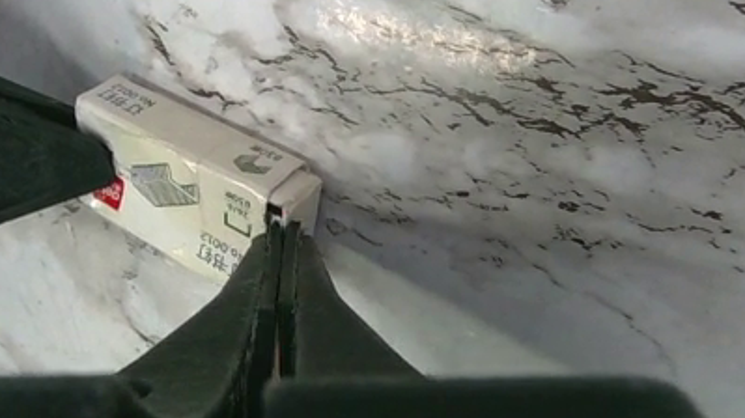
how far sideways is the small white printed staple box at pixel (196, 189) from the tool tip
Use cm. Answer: Roughly 1.9 centimetres to the left.
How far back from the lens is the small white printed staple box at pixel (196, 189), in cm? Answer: It's about 15.7 centimetres away.
